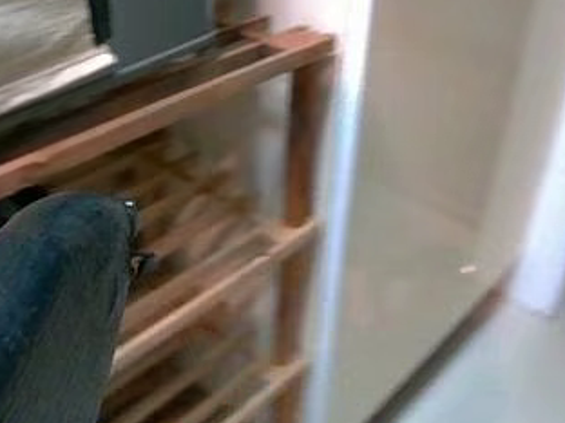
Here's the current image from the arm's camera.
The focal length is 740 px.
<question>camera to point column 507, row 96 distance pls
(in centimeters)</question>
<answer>83.8 centimeters</answer>
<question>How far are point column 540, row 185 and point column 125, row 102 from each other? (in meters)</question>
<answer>0.803 meters</answer>
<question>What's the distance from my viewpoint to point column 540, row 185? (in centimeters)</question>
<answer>109.7 centimeters</answer>
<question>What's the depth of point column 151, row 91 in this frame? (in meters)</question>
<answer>0.476 meters</answer>
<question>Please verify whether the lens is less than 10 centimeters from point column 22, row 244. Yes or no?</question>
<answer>yes</answer>
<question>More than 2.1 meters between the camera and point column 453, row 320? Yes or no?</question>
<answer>no</answer>
